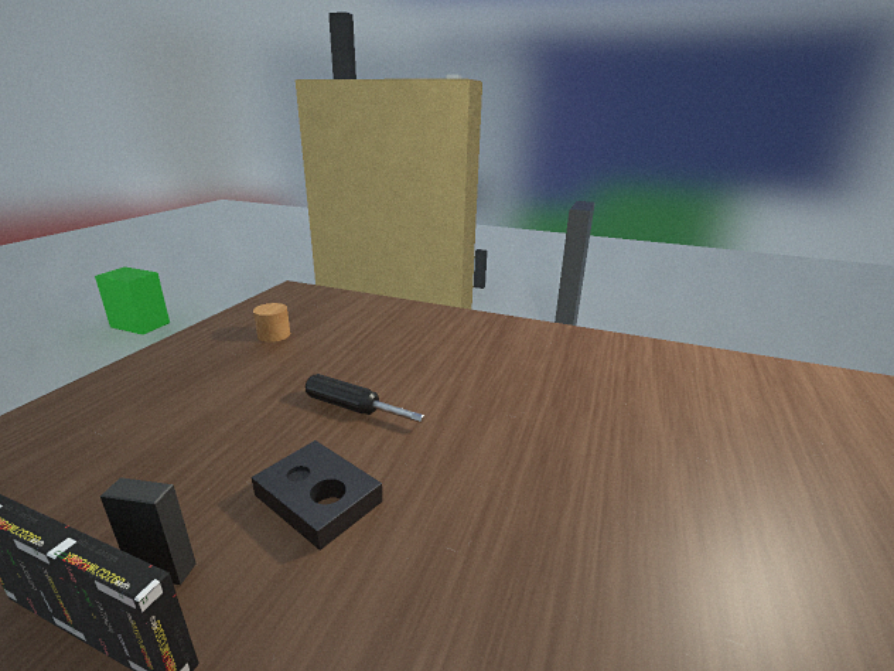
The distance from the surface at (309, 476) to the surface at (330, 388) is 0.12 metres.
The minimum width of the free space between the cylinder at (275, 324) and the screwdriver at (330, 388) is 0.13 metres.
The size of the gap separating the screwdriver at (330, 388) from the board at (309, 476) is 0.06 metres.
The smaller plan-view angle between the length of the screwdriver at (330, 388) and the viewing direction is 64°.
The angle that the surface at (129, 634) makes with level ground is 90°.
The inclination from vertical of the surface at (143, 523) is 0°.
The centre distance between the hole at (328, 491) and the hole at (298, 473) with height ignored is 0.03 metres.
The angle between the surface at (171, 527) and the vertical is 0°.
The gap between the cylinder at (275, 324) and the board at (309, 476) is 0.24 metres.
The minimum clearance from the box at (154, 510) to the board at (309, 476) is 0.06 metres.
